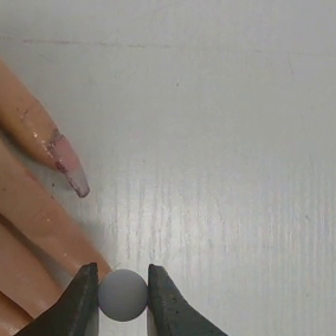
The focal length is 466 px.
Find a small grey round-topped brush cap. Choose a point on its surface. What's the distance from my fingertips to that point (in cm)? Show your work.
Where the fingertips would meet: pixel (123, 276), depth ≈ 14.9 cm
Small grey round-topped brush cap: pixel (123, 296), depth ≈ 12.9 cm
Forward = object depth - fingertip depth = 12.9 - 14.9 = -2.0 cm
Right of the fingertips ≈ 0.0 cm
Down from the fingertips ≈ 0.3 cm
Total distance = √(forward² + right² + down²) = √((-2.0)² + 0.0² + 0.3²) = 2.0 cm
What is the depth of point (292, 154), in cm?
21.0
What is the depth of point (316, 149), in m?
0.212
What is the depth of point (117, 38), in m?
0.189
